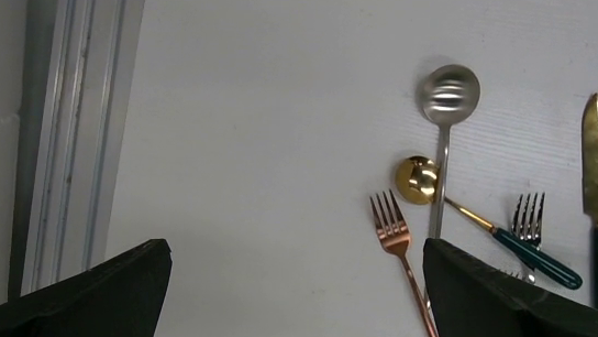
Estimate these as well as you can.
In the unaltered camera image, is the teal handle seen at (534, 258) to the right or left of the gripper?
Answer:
right
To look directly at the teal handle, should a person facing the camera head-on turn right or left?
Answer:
left
